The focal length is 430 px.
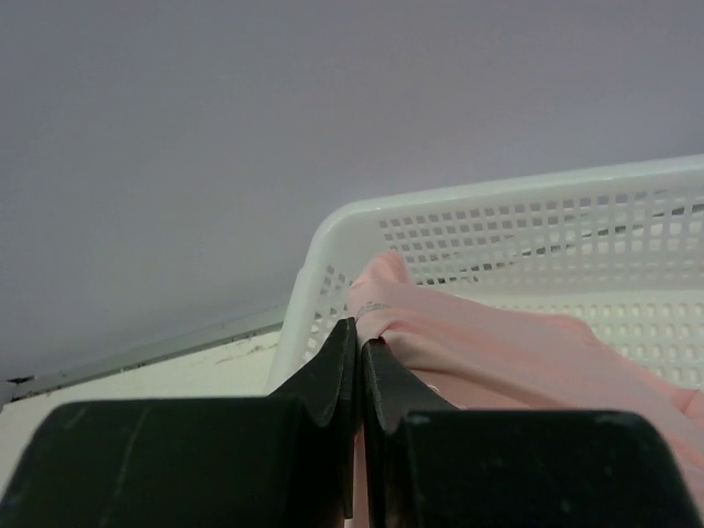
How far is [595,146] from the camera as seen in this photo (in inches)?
12.49

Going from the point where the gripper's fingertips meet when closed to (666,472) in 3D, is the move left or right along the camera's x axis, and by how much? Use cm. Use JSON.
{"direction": "right", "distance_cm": 2.3}

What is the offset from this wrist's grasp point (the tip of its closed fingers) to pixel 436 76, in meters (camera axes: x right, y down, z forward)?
(0.048, -0.139, 0.118)

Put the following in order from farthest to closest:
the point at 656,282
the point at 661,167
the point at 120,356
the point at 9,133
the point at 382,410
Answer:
the point at 120,356 → the point at 656,282 → the point at 9,133 → the point at 661,167 → the point at 382,410

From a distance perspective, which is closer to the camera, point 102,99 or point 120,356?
point 102,99

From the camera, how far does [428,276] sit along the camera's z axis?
384 millimetres

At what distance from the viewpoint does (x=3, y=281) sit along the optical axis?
425 millimetres

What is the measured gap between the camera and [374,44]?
0.821 ft

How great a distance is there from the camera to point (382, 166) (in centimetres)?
32.7

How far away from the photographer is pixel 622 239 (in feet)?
1.00

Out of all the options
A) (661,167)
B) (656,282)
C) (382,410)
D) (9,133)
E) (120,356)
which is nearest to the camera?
(382,410)

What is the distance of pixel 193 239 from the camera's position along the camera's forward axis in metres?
0.39

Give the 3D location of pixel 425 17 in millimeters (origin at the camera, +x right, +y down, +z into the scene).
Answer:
(36, -141, 238)

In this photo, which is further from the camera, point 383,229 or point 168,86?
point 383,229

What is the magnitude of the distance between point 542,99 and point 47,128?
330 millimetres

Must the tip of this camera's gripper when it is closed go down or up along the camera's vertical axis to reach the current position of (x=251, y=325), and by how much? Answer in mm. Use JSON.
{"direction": "down", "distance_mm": 42}

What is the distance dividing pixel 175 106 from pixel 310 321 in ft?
0.57

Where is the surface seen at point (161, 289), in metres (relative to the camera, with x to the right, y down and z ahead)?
(-0.209, 0.020, 0.450)

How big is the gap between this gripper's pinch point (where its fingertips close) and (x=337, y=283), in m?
0.20

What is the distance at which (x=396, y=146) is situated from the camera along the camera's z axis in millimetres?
312

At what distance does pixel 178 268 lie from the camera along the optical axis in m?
0.42

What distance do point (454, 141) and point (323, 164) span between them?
0.318ft

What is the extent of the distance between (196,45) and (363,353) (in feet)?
0.71

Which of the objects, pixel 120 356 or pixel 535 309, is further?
pixel 120 356

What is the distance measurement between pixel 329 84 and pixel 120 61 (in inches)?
4.84

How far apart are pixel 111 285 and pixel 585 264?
1.456 ft

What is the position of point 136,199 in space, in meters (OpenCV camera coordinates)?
(-0.179, -0.057, 0.343)
